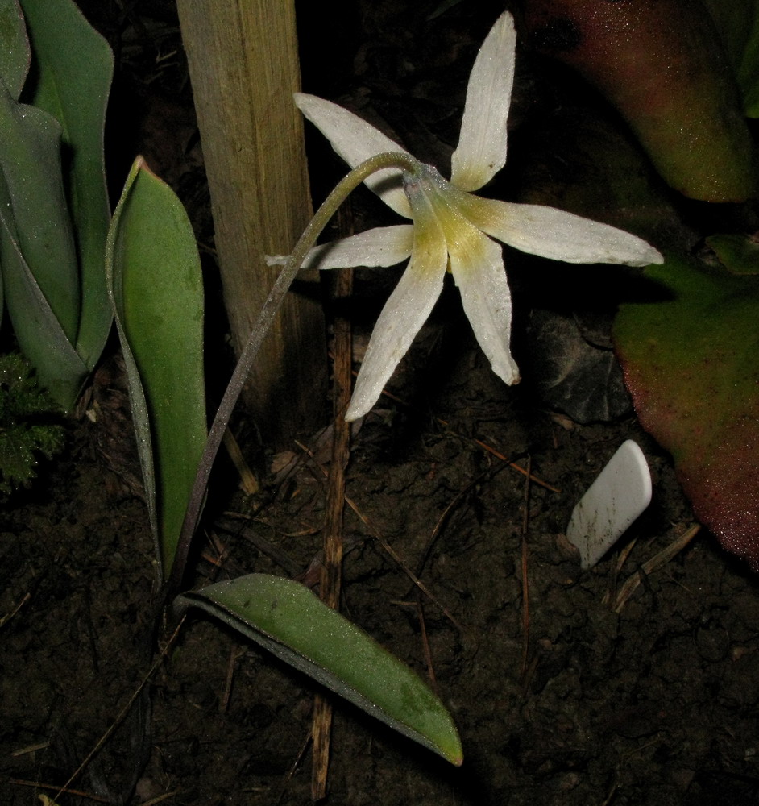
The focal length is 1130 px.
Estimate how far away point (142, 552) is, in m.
0.291
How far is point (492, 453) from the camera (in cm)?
31.5
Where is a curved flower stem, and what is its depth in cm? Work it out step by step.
Position in the image: (255, 345)
Edges: (162, 603), (378, 155)
Size in pixels = √((378 − 162)² + (603 − 155)²) = 497 px
Real size ≈ 9.3 cm
Distance = focal length × real size / size in pixels = 1130 × 9.3 / 497 = 21.1 cm
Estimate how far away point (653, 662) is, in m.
0.291
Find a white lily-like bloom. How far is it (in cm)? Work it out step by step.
Position in the image: (456, 225)
Edges: (366, 412), (501, 15)
Size in pixels = √((501 − 366)² + (412 − 15)²) = 419 px
Real size ≈ 7.9 cm
Distance = focal length × real size / size in pixels = 1130 × 7.9 / 419 = 21.3 cm
